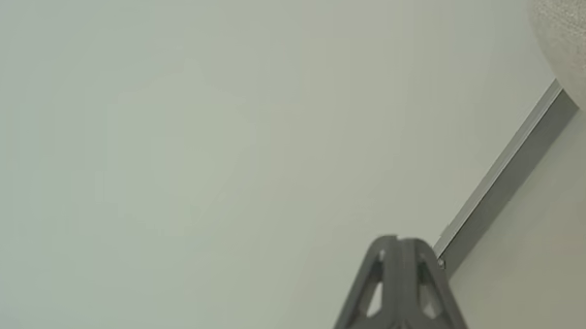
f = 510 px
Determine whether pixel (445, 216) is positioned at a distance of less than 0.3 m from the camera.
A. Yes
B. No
B

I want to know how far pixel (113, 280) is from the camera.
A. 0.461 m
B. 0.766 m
B

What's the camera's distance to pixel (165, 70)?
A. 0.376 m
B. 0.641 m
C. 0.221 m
B

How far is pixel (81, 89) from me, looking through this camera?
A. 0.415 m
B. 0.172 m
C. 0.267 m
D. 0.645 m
D

